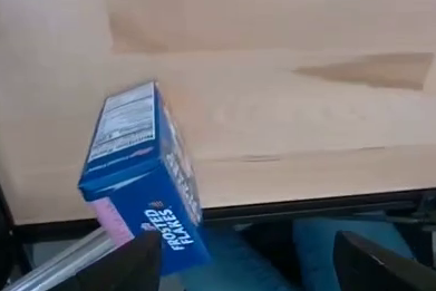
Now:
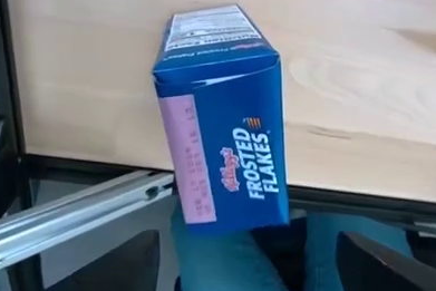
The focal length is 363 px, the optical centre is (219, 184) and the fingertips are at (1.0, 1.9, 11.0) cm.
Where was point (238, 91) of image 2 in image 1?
[140, 187]
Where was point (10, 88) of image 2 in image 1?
out of view
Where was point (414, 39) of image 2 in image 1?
[307, 74]
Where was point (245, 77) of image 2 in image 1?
[142, 177]
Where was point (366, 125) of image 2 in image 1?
[290, 145]
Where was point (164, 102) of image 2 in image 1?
[91, 204]
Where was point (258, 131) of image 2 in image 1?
[162, 208]
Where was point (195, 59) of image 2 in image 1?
[106, 170]
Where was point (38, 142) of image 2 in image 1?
[24, 214]
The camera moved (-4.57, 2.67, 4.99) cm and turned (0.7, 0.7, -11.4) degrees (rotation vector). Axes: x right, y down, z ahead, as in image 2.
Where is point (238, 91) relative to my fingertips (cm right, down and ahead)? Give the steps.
In image 1: (140, 187)
Lens distortion: small
With the camera's turn undone = (140, 187) rotated by (-0.7, -0.7, 11.4) degrees = (136, 175)
Parallax in x = 136 - 238 = -102 px
Pixels from centre = 136 - 219 = -83 px
Depth = (focal length * move right - pixels from centre * move ahead) / parallax = (363 * (-4.57) - (-83) * 4.99) / (-102) = (-1658.91 - (-414.17)) / (-102) = -1244.74 / (-102) = 12.2 cm
Right of the camera = (x - centre x) * depth / focal length = (238 - 219) * 12.2 / 363 = 0.6 cm
Down from the camera = (y - centre y) * depth / focal length = (91 - 184) * 12.2 / 363 = -3.1 cm
From the fingertips = (right, down, depth) - fingertips = (0.6, -3.1, 12.2) - (1.0, 1.9, 11.0) = (-0.4, -5.0, 1.2) cm
If I closed now, would that point be between the fingertips? no
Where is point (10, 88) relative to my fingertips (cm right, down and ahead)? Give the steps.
In image 1: out of view, so can't triangulate
Depth ~ 23.3 cm
Right of the camera ~ -13.6 cm
Down from the camera ~ -6.2 cm
From the fingertips = (right, down, depth) - fingertips = (-13.6, -6.2, 23.3) - (1.0, 1.9, 11.0) = (-14.6, -8.1, 12.3) cm
If I closed now, would that point be between the fingertips? no
